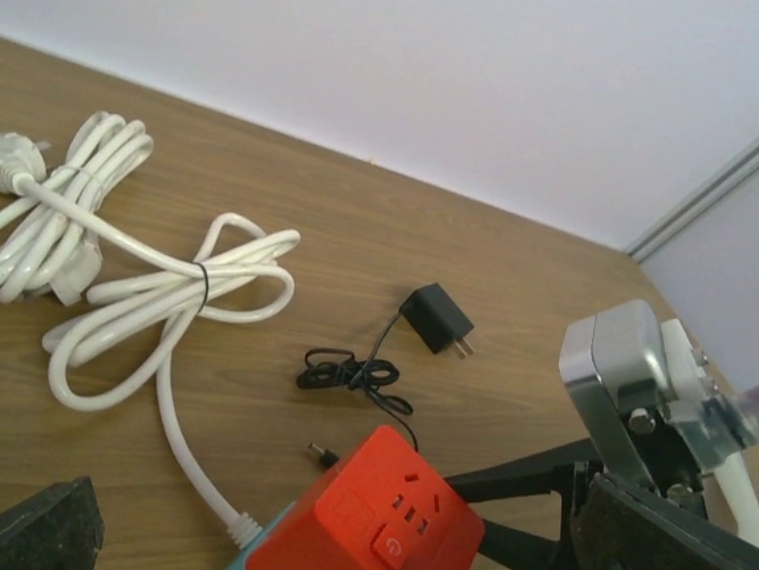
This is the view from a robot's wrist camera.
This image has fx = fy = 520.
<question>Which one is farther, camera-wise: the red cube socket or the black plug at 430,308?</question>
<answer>the black plug</answer>
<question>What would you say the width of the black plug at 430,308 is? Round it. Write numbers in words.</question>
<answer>four centimetres</answer>
